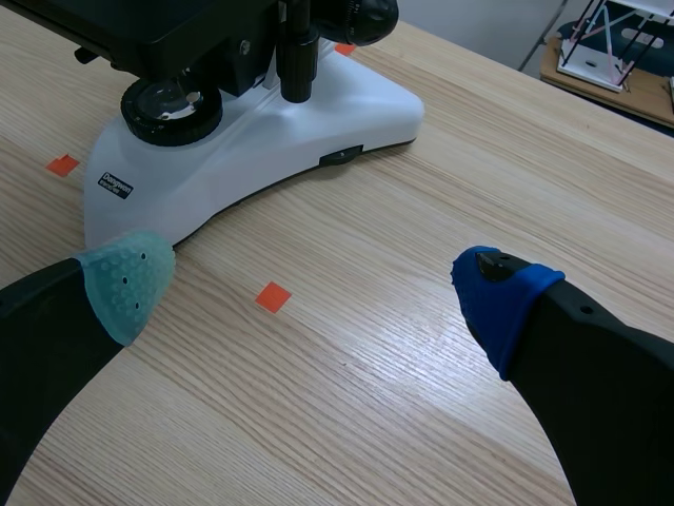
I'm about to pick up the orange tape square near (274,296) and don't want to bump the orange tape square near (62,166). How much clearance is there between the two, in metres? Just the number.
0.198
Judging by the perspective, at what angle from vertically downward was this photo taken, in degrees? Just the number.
31
